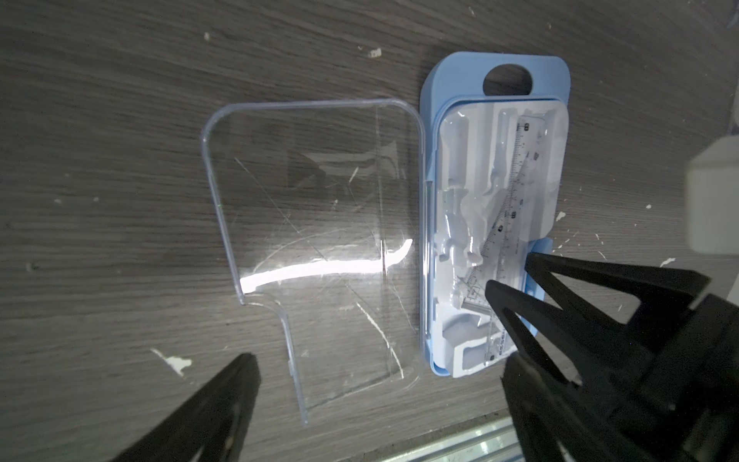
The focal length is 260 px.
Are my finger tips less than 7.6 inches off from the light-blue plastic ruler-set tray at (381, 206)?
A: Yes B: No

A

